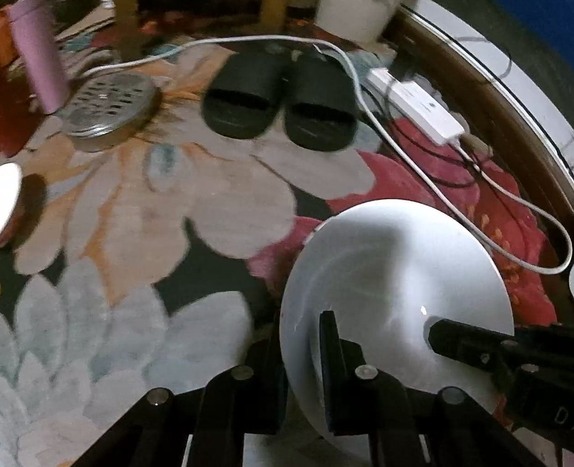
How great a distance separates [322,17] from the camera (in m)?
0.514

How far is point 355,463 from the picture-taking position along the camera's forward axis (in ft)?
0.601

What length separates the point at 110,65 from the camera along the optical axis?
0.343 m

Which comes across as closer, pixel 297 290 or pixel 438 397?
pixel 438 397

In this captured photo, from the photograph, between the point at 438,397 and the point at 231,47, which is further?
the point at 231,47

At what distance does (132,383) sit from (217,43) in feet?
1.792

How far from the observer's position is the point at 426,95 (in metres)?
0.424

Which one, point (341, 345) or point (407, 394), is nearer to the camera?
point (407, 394)

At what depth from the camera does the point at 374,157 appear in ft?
1.158

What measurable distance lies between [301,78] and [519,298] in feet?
1.414

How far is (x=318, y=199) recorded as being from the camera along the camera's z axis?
0.305 m

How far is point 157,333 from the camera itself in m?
0.215

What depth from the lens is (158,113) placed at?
0.329 m

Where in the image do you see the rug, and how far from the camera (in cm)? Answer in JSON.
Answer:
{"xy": [127, 241], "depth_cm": 24.7}

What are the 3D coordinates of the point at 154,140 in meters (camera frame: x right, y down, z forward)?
(-0.165, -0.115, 0.307)

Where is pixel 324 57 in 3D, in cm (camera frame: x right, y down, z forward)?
(5.9, -31.4, 42.6)

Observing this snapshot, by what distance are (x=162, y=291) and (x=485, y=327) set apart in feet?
0.805

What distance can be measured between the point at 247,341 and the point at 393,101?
0.425 meters
